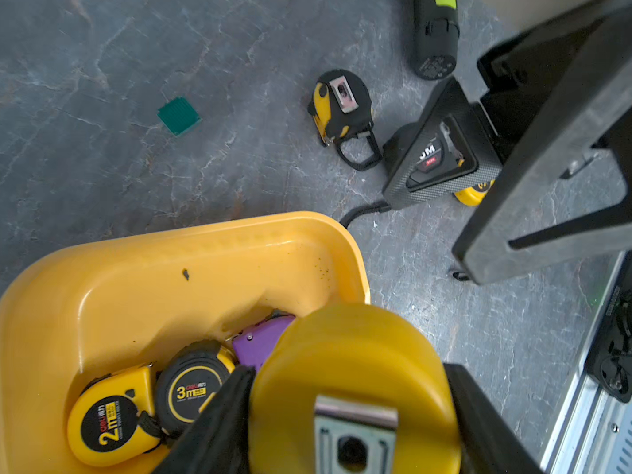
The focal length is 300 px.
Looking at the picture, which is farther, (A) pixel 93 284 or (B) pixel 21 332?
(A) pixel 93 284

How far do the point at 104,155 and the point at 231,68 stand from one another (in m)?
0.142

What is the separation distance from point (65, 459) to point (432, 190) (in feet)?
1.008

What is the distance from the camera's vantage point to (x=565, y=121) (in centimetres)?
7.6

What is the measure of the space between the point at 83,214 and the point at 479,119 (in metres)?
0.318

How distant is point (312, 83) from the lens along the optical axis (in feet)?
1.062

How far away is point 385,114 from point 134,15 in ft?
0.884

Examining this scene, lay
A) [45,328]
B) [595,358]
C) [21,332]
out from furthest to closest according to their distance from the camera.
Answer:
1. [595,358]
2. [45,328]
3. [21,332]

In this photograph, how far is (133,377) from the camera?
247 millimetres

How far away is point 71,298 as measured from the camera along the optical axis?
0.264m

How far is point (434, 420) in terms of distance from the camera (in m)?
0.067

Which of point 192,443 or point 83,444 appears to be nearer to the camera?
point 192,443

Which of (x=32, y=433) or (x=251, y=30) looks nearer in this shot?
(x=32, y=433)

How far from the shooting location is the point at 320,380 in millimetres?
71

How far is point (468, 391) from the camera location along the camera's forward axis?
7.7cm

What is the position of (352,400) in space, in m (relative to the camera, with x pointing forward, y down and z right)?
(0.070, 0.035, 0.009)

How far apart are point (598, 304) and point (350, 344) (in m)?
0.478

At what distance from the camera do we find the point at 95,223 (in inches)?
10.81

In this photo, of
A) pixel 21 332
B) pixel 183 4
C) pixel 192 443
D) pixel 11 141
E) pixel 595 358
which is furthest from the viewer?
pixel 595 358

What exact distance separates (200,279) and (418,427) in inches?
9.87

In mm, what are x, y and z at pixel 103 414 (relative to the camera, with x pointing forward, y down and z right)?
(240, 121, -154)

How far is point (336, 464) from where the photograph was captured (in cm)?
7.2

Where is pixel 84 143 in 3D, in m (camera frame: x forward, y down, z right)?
(0.278, -0.078, -0.202)
